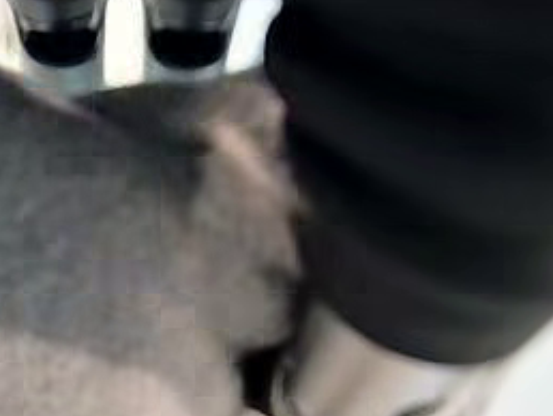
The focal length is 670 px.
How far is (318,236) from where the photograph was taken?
0.09 m

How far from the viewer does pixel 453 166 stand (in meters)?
0.07

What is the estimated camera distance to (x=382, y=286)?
0.282 feet

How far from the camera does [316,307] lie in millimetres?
95

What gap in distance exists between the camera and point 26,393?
0.283 ft

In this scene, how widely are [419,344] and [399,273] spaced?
0.053ft

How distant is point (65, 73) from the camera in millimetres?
122

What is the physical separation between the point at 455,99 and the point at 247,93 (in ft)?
0.15

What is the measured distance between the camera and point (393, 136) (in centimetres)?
6.7

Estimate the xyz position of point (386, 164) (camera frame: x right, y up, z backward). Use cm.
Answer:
(1.1, 0.4, -7.0)

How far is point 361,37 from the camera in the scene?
6.2cm

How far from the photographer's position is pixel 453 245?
0.248 feet

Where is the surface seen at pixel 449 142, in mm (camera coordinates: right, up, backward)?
(15, 6, -65)

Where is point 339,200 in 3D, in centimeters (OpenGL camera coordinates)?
(0.7, 0.1, -7.7)

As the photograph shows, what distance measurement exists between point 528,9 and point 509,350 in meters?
0.05
